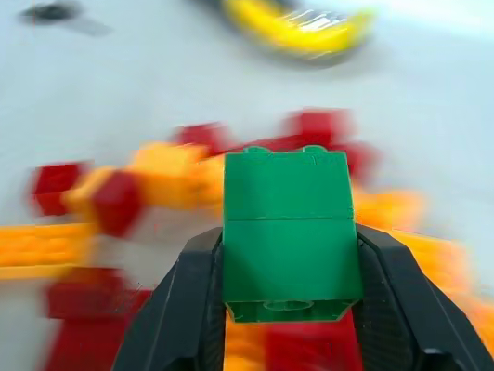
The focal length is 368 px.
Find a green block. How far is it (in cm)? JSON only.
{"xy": [290, 238], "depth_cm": 8.8}
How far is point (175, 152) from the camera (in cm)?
22.6
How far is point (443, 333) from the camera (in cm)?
6.0
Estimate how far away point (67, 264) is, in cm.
18.8
